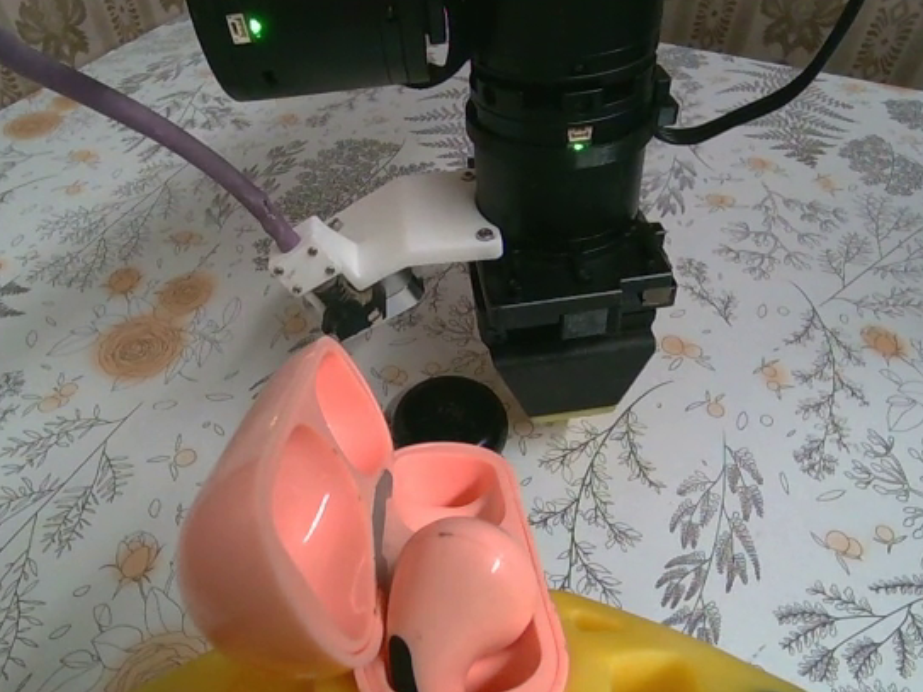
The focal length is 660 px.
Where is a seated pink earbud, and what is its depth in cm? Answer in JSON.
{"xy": [463, 587], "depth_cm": 6.2}
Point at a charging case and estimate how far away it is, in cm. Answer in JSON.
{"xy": [281, 561], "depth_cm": 5.2}
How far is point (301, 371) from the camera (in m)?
0.085
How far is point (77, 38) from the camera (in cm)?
57.0
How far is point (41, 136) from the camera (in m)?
0.467
